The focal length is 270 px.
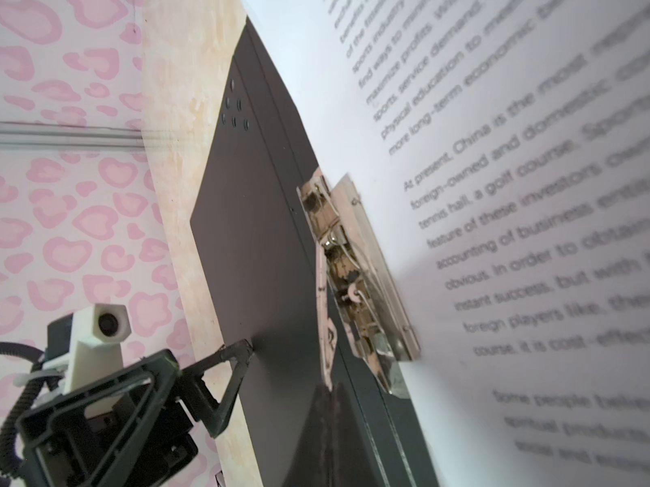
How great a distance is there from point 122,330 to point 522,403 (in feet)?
0.917

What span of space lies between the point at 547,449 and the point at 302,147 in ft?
0.449

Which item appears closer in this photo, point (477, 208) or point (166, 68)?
point (477, 208)

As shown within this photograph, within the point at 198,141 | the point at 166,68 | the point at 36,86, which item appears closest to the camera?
the point at 198,141

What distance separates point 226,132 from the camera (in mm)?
213

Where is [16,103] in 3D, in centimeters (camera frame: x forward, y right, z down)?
(50.2, -55.5, -23.7)

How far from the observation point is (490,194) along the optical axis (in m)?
0.071

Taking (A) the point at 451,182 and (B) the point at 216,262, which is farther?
(B) the point at 216,262

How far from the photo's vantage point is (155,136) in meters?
0.470

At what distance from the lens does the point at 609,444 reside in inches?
2.50

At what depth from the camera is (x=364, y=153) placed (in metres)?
0.103

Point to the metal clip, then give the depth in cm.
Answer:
[358, 274], 11.5 cm

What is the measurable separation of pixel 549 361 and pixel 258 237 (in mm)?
169

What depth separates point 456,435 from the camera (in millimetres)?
96

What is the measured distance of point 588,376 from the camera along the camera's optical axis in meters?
0.064

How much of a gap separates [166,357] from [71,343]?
0.366 ft

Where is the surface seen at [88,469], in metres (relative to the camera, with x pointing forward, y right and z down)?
(0.144, -0.124, 0.111)

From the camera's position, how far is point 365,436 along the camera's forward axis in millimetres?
137
